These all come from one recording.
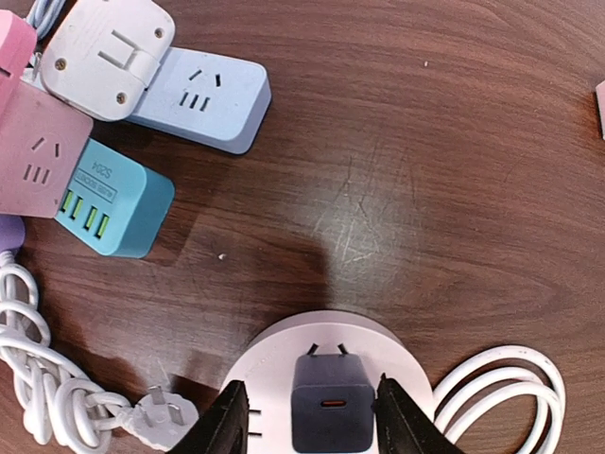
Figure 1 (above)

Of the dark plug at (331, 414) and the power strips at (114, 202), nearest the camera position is the dark plug.
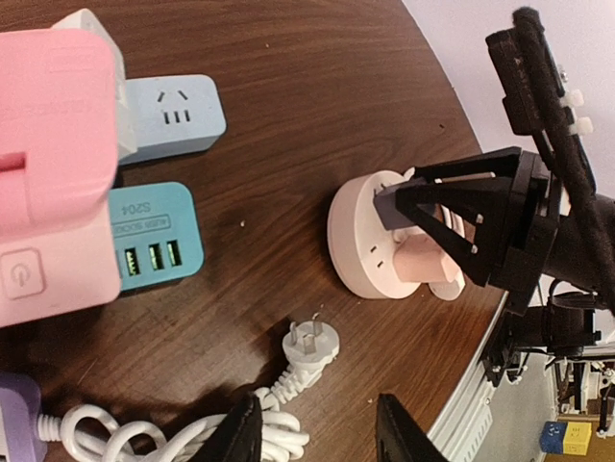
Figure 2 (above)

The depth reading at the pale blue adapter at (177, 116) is 16.2 centimetres.
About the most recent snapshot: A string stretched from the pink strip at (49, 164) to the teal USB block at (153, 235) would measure 8.7 centimetres.
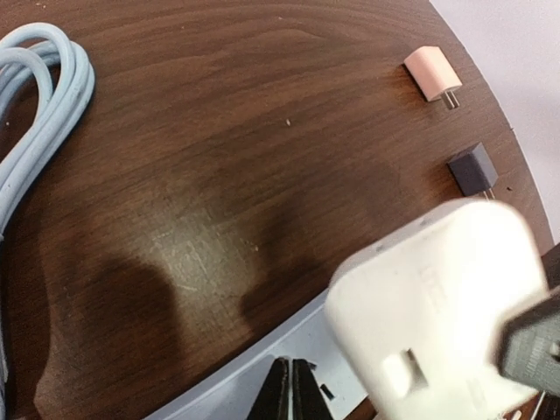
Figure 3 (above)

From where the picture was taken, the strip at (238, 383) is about 9.0 centimetres away.
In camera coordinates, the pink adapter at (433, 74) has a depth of 20.4 centimetres.
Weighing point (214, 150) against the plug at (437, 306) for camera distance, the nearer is the plug at (437, 306).
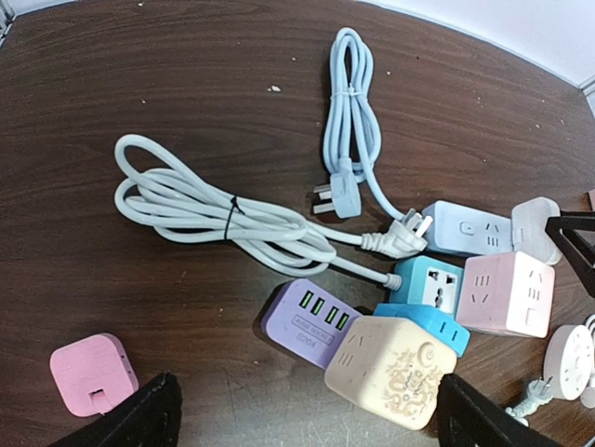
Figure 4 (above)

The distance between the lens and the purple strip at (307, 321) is 21.2 centimetres.
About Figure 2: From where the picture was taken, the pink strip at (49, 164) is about 5.9 centimetres away.
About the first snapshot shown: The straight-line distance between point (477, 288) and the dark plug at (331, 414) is 10.9 centimetres.
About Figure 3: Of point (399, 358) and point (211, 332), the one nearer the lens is point (399, 358).
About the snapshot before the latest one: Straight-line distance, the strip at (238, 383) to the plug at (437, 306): 7.0 centimetres.
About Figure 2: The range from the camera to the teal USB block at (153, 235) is 14.3 centimetres.
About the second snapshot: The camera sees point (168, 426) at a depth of 15.4 centimetres.
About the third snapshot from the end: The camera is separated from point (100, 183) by 6.8 centimetres.
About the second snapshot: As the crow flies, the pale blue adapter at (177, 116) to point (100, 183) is 11.2 centimetres.
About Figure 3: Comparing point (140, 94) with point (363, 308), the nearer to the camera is point (363, 308).
